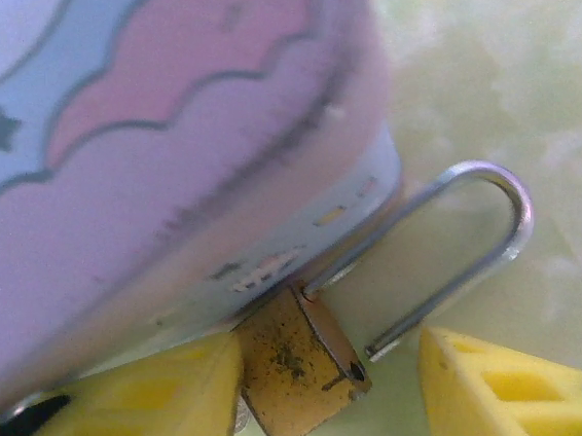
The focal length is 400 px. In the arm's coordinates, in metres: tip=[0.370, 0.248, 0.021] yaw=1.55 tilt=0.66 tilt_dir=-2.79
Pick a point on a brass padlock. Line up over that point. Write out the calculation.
Brass padlock: at (299, 362)
Where the gripper would land: (330, 349)
Offset right in the picture: about -0.006 m
Offset up in the picture: about -0.002 m
Picture right, in the arm's axes = (cos(yaw), sin(yaw)) = (cos(1.55), sin(1.55)) = (0.021, 1.000)
Picture up, in the arm's axes = (-sin(yaw), cos(yaw)) = (-1.000, 0.021)
Move = offset right * picture right + offset up * picture up = -0.006 * (0.021, 1.000) + (-0.002) * (-1.000, 0.021) = (0.002, -0.006) m
Target = tip + move = (0.370, 0.248) + (0.002, -0.006) = (0.372, 0.242) m
Distance to move = sqrt(0.002^2 + (-0.006)^2) = 0.006 m
Lined up before moving (within 0.02 m)? 0.006 < 0.02, so yes
